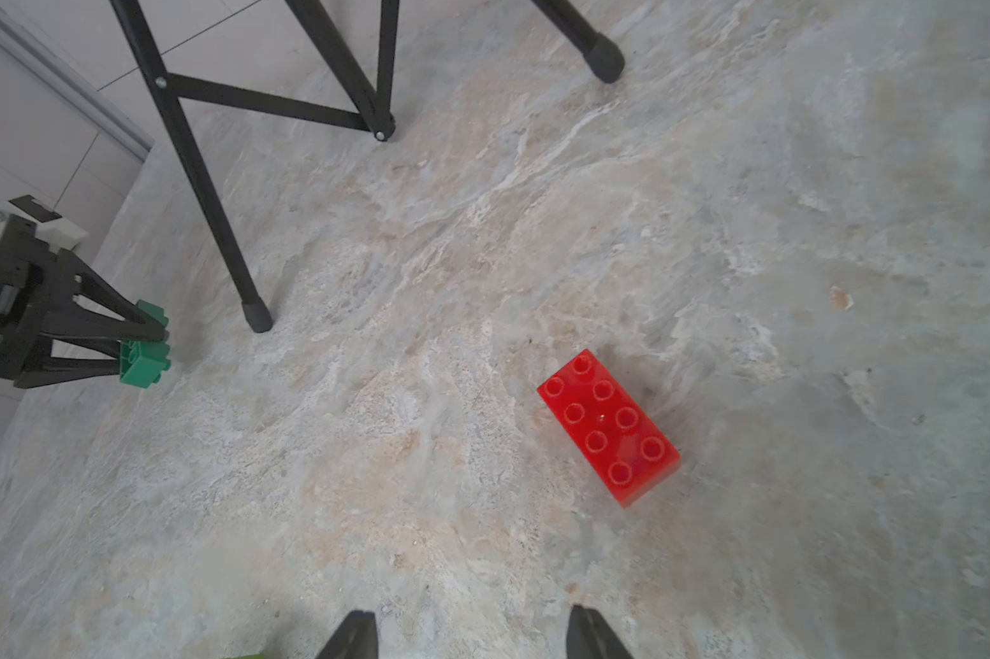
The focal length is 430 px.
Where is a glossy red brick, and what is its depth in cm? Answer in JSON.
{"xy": [608, 427], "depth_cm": 19.2}
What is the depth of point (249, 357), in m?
0.36
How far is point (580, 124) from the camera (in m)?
0.29
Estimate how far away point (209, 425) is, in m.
0.35
